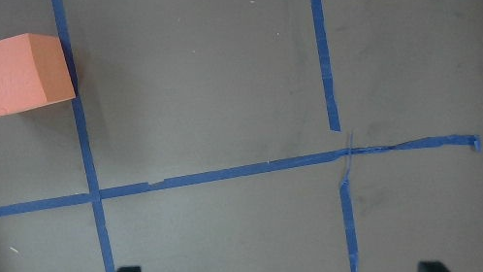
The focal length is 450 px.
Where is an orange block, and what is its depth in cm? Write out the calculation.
Pixel: (18, 74)
Edges: (8, 38), (27, 109)
Apparent size = √((27 − 8)² + (109 − 38)²) = 73 px
Actual size ≈ 6.0 cm
Distance = focal length × actual size / apparent size = 450 × 6.0 / 73 = 37.0 cm
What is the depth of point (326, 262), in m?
0.44
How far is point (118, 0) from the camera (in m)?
0.42
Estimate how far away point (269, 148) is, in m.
0.43
